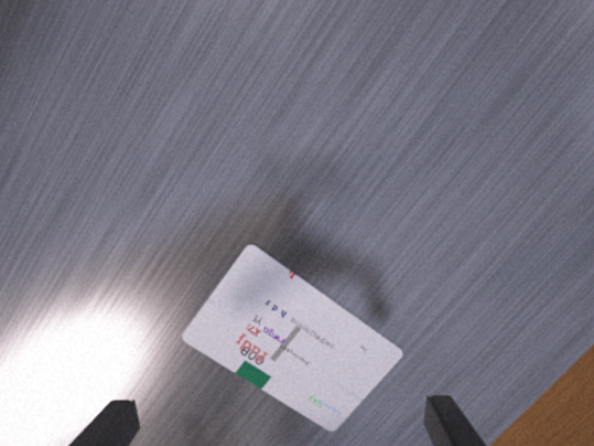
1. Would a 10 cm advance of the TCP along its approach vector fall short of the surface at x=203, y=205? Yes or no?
no
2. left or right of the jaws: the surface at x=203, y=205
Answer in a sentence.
The side of the gripper that the surface at x=203, y=205 is on is the left.
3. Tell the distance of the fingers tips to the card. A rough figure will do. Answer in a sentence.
Measured from the fingertips, the card is 4 cm away.
